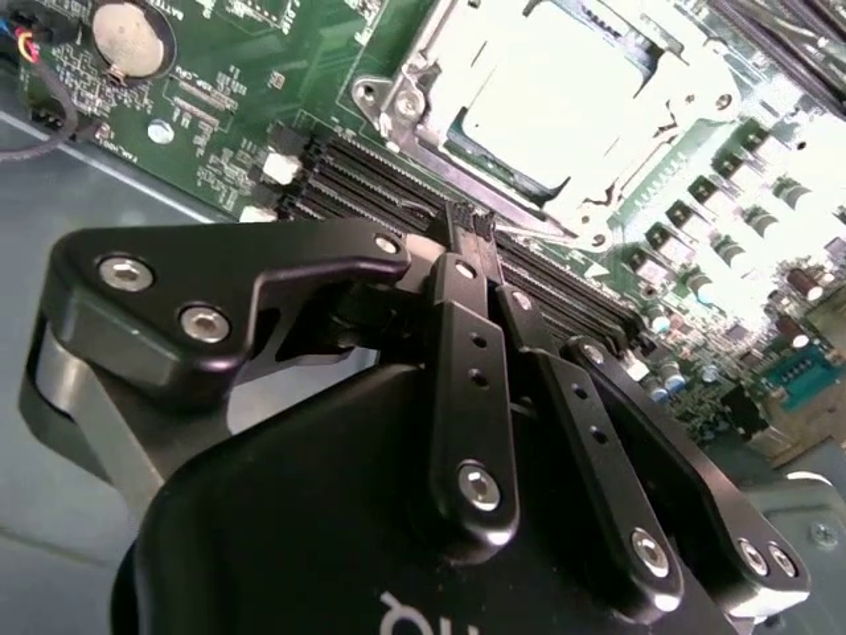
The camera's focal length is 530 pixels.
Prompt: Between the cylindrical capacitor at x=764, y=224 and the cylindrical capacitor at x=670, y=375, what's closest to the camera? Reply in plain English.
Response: Weighing the cylindrical capacitor at x=764, y=224 against the cylindrical capacitor at x=670, y=375 for camera distance, the nearer is the cylindrical capacitor at x=764, y=224.

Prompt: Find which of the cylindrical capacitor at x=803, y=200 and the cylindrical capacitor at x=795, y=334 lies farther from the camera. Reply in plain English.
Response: Of the two, the cylindrical capacitor at x=803, y=200 and the cylindrical capacitor at x=795, y=334, the farther is the cylindrical capacitor at x=795, y=334.

